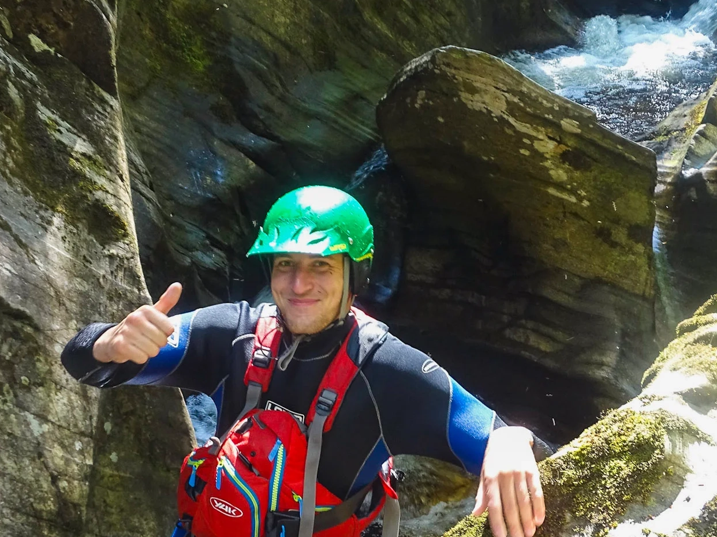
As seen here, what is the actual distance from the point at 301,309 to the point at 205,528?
111 cm

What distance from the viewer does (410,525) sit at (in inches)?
227

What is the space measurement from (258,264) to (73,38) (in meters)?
5.01

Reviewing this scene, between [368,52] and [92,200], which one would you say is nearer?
[92,200]

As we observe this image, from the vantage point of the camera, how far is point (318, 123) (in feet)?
36.9

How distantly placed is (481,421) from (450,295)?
6893 mm

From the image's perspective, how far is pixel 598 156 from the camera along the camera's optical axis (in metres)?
8.09

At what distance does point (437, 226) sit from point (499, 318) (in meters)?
1.72

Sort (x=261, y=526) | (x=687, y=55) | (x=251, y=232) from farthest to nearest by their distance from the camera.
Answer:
(x=687, y=55) → (x=251, y=232) → (x=261, y=526)

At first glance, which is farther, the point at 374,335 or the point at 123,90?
the point at 123,90

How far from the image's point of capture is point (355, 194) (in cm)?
1072

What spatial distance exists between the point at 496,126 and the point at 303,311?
582 cm

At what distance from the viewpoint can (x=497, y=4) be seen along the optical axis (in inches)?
646

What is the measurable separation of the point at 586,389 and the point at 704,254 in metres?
2.47

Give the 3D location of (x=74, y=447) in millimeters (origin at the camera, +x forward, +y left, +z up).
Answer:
(3612, 1535, -980)

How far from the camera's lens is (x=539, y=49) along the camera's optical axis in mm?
17324

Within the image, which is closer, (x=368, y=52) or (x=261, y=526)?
(x=261, y=526)

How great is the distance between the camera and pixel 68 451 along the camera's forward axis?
11.7 ft

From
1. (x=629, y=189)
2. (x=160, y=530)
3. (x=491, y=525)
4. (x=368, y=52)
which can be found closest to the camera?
(x=491, y=525)

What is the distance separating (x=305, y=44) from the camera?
1164 cm

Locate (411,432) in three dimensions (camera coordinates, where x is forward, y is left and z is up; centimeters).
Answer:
(289, -24, -73)

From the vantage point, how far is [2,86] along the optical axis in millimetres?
4136

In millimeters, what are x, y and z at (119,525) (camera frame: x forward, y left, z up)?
(3873, 1406, -1525)
